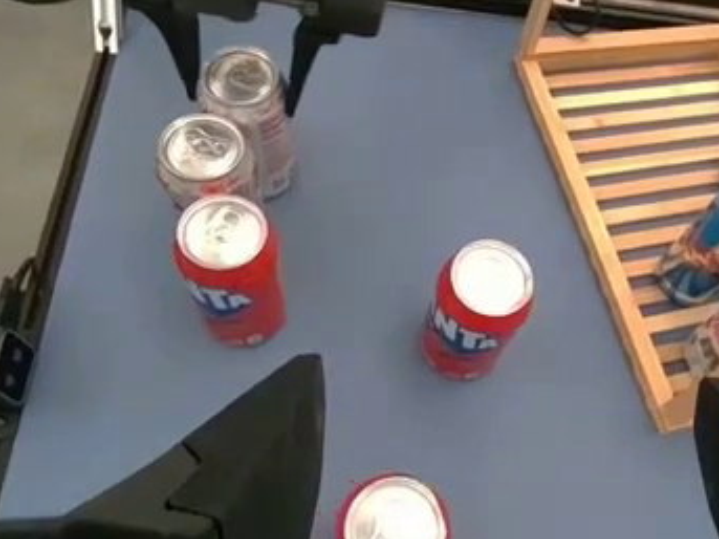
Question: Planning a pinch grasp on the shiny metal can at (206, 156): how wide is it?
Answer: That'd be about 5.8 cm.

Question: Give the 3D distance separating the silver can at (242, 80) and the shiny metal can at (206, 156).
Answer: Roughly 6.9 cm in a straight line.

